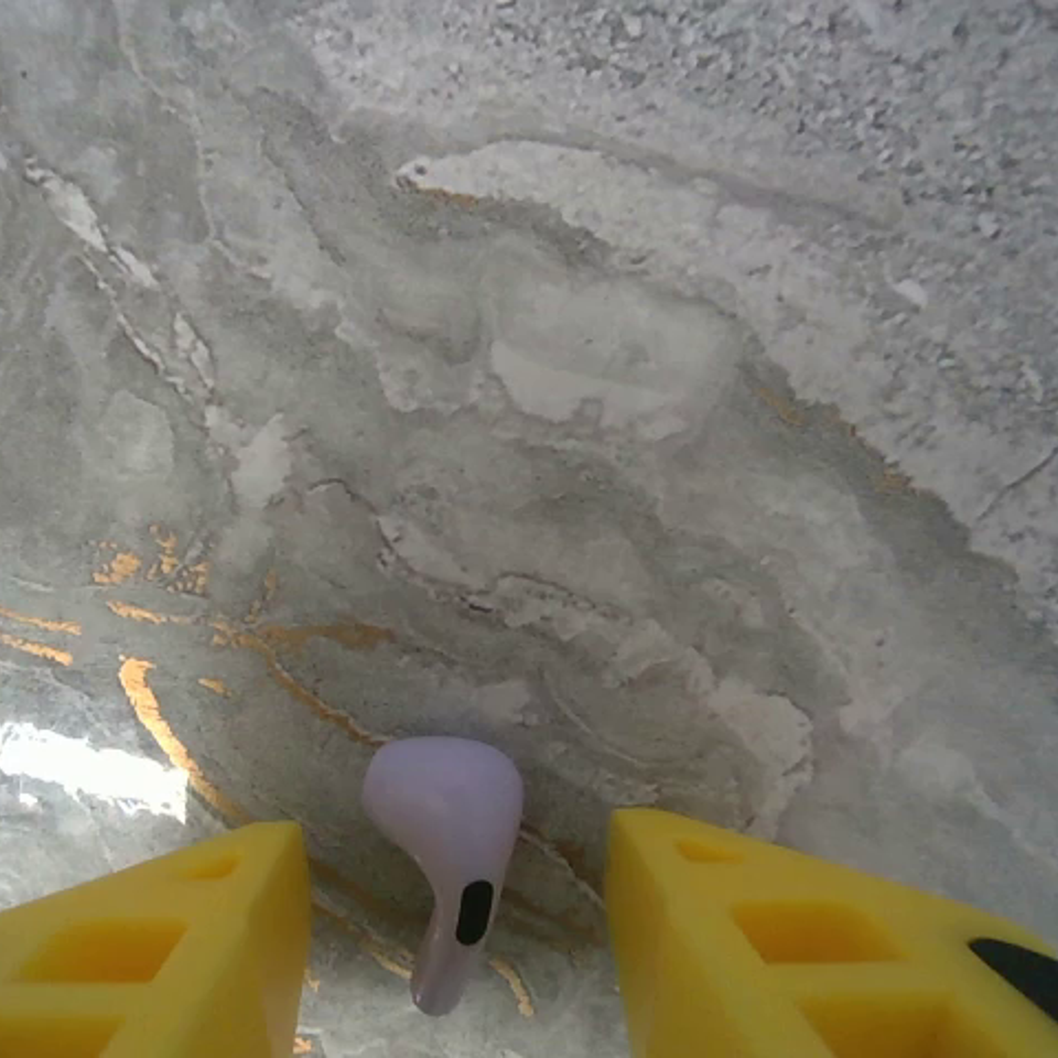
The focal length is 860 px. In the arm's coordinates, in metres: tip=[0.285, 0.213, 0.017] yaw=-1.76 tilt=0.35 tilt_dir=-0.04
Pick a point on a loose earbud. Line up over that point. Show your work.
Loose earbud: pixel (444, 834)
Going straight down, the gripper lands at: (456, 855)
Gap right in the image ≈ -0.001 m
Gap up in the image ≈ 0.007 m
Image right, in the arm's axes = (cos(yaw), sin(yaw)) = (cos(-1.76), sin(-1.76)) = (-0.188, -0.982)
Image up, in the arm's axes = (-sin(yaw), cos(yaw)) = (0.982, -0.188)
Move = gap right * image right + gap up * image up = -0.001 * (-0.188, -0.982) + 0.007 * (0.982, -0.188) = (0.007, 0.000) m
New position = tip + move = (0.285, 0.213) + (0.007, 0.000) = (0.292, 0.213) m
Length of the move = sqrt(0.007^2 + 0.000^2) = 0.007 m
Lined up to begin with (within 0.02 m)? 0.007 < 0.02, so yes
